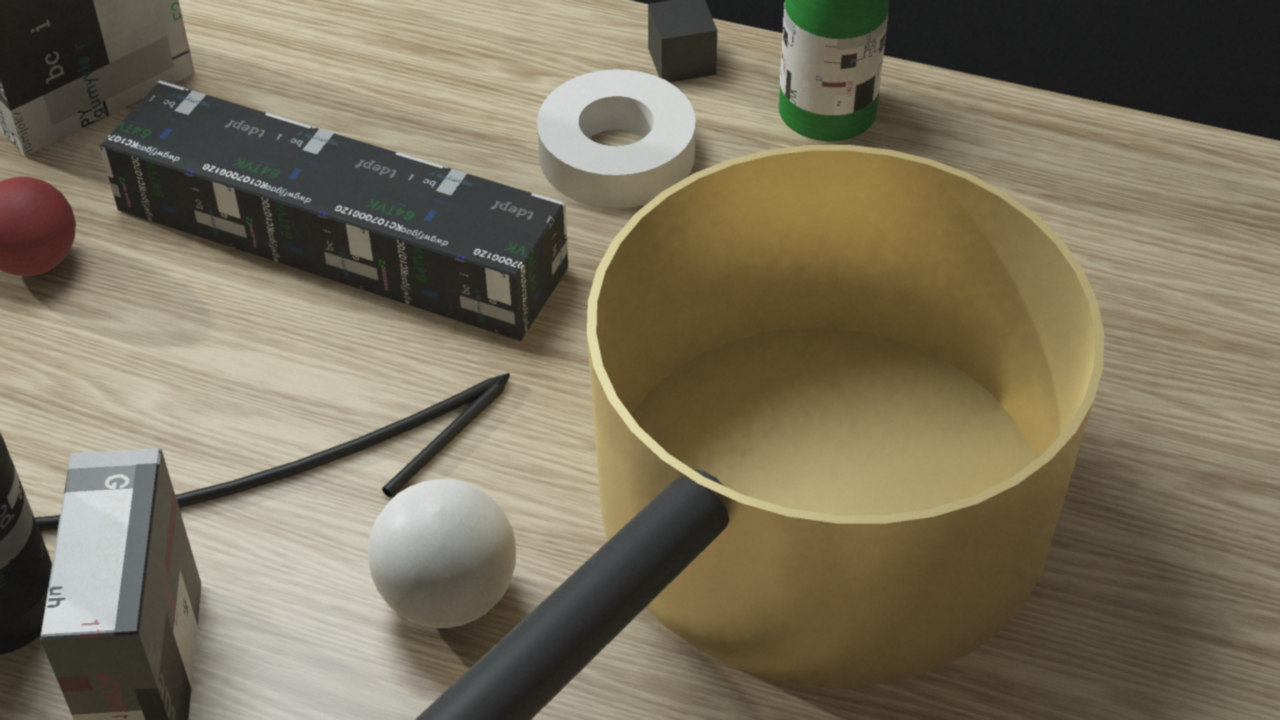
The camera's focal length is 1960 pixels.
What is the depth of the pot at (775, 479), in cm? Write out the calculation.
Actual size ≈ 16.5 cm
Edge pixels: (593, 406), (1034, 584)
Size in the image = √((1034 − 593)² + (584 − 406)²) = 476 px
Depth = focal length × actual size ÷ size in the image = 1960 × 16.5 ÷ 476 = 67.9 cm
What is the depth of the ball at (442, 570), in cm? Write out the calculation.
Actual size ≈ 4.9 cm
Edge pixels: (442, 480), (442, 627)
Size in the image = 627 − 480 = 147 px
Depth = focal length × actual size ÷ size in the image = 1960 × 4.9 ÷ 147 = 65.3 cm
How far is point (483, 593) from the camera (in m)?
0.65
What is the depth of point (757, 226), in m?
0.72
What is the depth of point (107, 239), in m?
0.81
